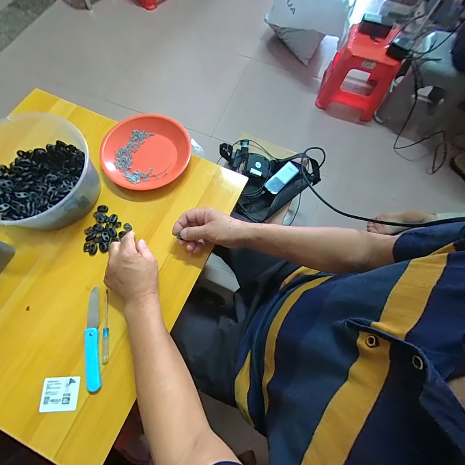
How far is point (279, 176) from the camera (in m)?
0.790
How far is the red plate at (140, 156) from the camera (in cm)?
53.5
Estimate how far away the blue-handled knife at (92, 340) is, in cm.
42.2
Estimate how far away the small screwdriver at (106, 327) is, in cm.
42.9
